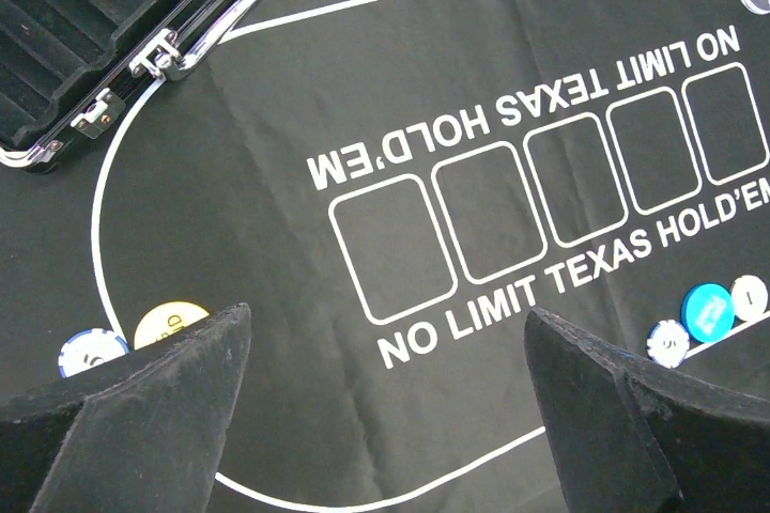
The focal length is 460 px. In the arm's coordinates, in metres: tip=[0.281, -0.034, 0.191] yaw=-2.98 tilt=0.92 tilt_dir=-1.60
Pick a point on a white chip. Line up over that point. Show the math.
White chip: pixel (670, 339)
Spot straight below the gripper: (327, 291)
Error right in the picture ≈ 0.282 m
Error up in the picture ≈ -0.042 m
Picture right, in the arm's axes = (cos(yaw), sin(yaw)) = (cos(-2.98), sin(-2.98)) = (-0.987, -0.161)
Picture up, in the arm's axes = (-sin(yaw), cos(yaw)) = (0.161, -0.987)
Move = error right * picture right + error up * picture up = 0.282 * (-0.987, -0.161) + (-0.042) * (0.161, -0.987) = (-0.285, -0.004) m
New position = tip + move = (0.281, -0.034) + (-0.285, -0.004) = (-0.004, -0.038) m
Length of the move = sqrt((-0.285)^2 + (-0.004)^2) = 0.285 m
Lined up already (within 0.02 m)? 0.285 >= 0.02, so no
